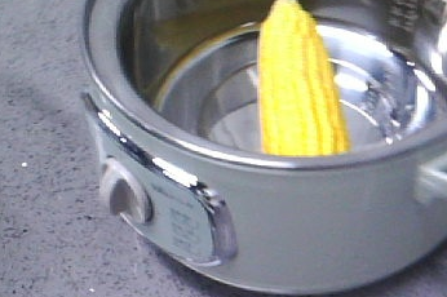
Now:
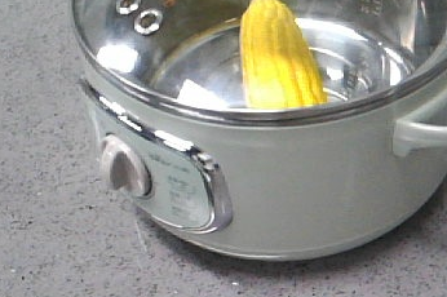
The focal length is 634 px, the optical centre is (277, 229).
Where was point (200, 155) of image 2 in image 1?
[206, 191]
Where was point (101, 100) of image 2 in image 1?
[102, 118]
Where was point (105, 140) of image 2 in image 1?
[106, 162]
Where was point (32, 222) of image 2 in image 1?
[28, 231]
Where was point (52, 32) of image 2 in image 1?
[61, 18]
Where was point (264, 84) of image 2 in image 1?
[279, 106]
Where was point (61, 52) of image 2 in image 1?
[69, 41]
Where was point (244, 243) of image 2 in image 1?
[248, 277]
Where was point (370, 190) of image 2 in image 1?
[385, 234]
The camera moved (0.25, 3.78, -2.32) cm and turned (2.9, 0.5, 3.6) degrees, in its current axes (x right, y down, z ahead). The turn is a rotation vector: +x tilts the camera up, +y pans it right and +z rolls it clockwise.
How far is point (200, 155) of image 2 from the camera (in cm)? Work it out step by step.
Same point in image 1: (206, 191)
Lens distortion: small
Without the rotation = (206, 191) rotated by (-2.9, -0.5, -3.6) degrees = (199, 228)
Parallax in y = 228 - 155 = 73 px
Pixels from centre = 228 - 229 = -1 px
Depth = (focal length × move down - pixels from centre × move ahead) / parallax = (634 × 3.78 - (-1) × (-2.32)) / 73 = (2396.52 - 2.32) / 73 = 2394.2 / 73 = 32.8 cm
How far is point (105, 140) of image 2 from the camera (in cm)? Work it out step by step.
Same point in image 1: (106, 162)
Lens distortion: small
Without the rotation = (106, 162) rotated by (-2.9, -0.5, -3.6) degrees = (98, 205)
Parallax in y = 205 - 140 = 65 px
Pixels from centre = 205 - 229 = -24 px
Depth = (focal length × move down - pixels from centre × move ahead) / parallax = (634 × 3.78 - (-24) × (-2.32)) / 65 = (2396.52 - 55.68) / 65 = 2340.84 / 65 = 36.0 cm
